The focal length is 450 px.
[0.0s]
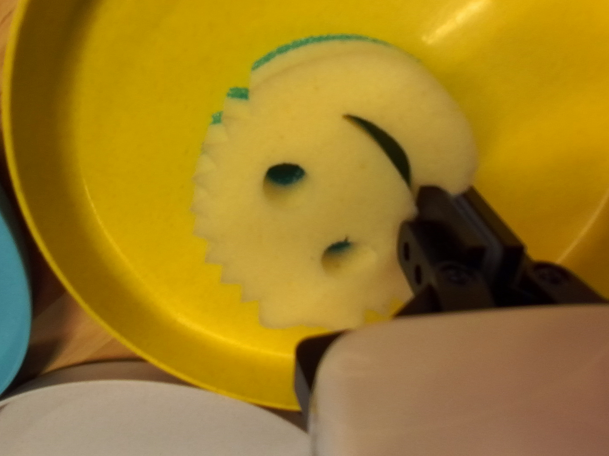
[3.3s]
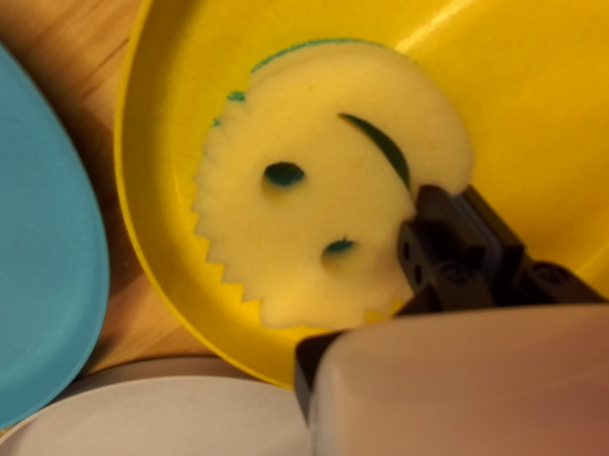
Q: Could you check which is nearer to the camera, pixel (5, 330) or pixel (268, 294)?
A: pixel (268, 294)
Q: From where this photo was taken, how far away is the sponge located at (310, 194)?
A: ~15.0 cm
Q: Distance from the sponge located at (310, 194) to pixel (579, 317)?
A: ~8.6 cm
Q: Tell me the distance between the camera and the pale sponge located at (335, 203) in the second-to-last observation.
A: ~15.1 cm
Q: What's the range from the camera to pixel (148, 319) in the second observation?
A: ~22.3 cm
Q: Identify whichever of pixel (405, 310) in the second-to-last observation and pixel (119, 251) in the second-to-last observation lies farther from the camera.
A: pixel (119, 251) in the second-to-last observation
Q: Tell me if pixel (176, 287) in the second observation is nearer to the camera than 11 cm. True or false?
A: false
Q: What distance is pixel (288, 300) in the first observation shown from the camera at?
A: ~16.8 cm
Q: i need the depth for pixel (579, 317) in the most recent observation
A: ~8.2 cm
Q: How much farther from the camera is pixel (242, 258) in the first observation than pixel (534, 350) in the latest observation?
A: 8.4 cm
